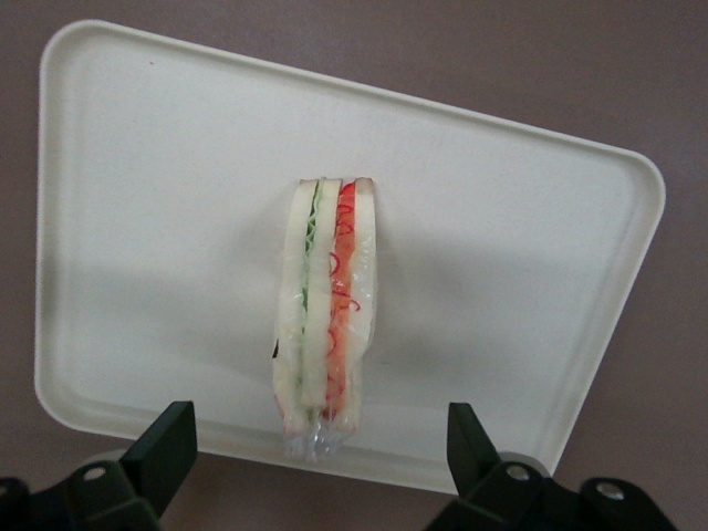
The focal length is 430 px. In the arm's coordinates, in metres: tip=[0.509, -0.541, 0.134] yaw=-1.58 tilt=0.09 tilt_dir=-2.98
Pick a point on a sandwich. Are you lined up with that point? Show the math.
Sandwich: pixel (326, 310)
Going straight down, the gripper lands at: (329, 356)
Offset right in the picture: about -0.001 m
Offset up in the picture: about 0.019 m
Picture right, in the arm's axes = (cos(yaw), sin(yaw)) = (cos(-1.58), sin(-1.58)) = (-0.009, -1.000)
Picture up, in the arm's axes = (-sin(yaw), cos(yaw)) = (1.000, -0.009)
Move = offset right * picture right + offset up * picture up = -0.001 * (-0.009, -1.000) + 0.019 * (1.000, -0.009) = (0.019, 0.001) m
Target = tip + move = (0.509, -0.541) + (0.019, 0.001) = (0.528, -0.540) m
Length of the move = sqrt(0.019^2 + 0.001^2) = 0.019 m
Lined up (within 0.02 m)? 0.019 < 0.02, so yes
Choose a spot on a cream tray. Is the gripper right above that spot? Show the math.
Cream tray: pixel (498, 221)
Going straight down, the gripper lands at: (329, 356)
Offset right in the picture: about 0.106 m
Offset up in the picture: about 0.053 m
Picture right, in the arm's axes = (cos(yaw), sin(yaw)) = (cos(-1.58), sin(-1.58)) = (-0.009, -1.000)
Picture up, in the arm's axes = (-sin(yaw), cos(yaw)) = (1.000, -0.009)
Move = offset right * picture right + offset up * picture up = 0.106 * (-0.009, -1.000) + 0.053 * (1.000, -0.009) = (0.052, -0.106) m
Target = tip + move = (0.509, -0.541) + (0.052, -0.106) = (0.561, -0.647) m
Length of the move = sqrt(0.052^2 + (-0.106)^2) = 0.118 m
Lined up (within 0.02 m)? 0.118 >= 0.02, so no
